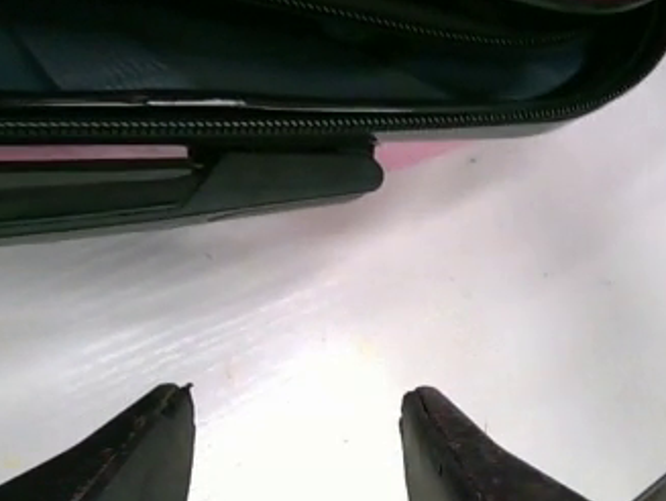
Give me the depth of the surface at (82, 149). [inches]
Close to 6.8 in.
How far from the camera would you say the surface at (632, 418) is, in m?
About 0.362 m.
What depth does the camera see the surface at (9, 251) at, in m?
0.245 m, roughly.
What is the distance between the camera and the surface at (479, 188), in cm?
Around 34.1 cm.
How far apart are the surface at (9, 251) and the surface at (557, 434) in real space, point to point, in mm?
About 231 mm, straight-line.
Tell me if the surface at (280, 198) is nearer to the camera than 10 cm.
No
